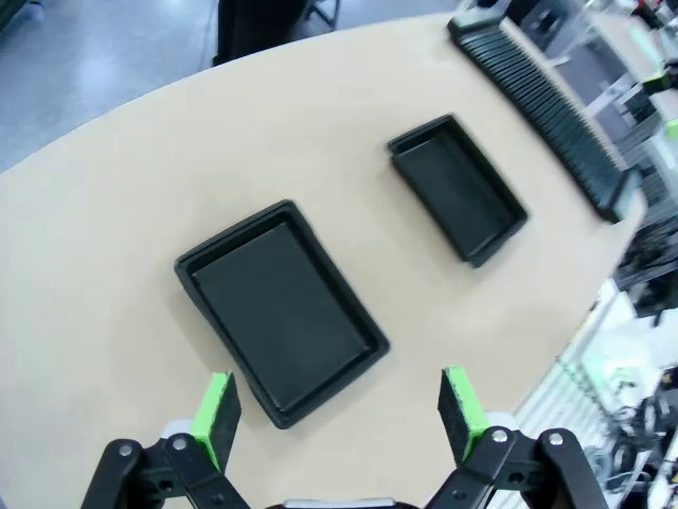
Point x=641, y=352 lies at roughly 586 millimeters from the camera.
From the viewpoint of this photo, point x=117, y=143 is 384 millimeters away.
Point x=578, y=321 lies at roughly 506 millimeters from the camera.
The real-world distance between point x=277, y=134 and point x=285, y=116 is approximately 32 millimeters.
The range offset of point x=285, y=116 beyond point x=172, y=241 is 85 millimeters.
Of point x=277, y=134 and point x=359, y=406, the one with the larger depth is point x=277, y=134.
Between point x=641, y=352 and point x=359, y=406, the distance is 627 millimeters.
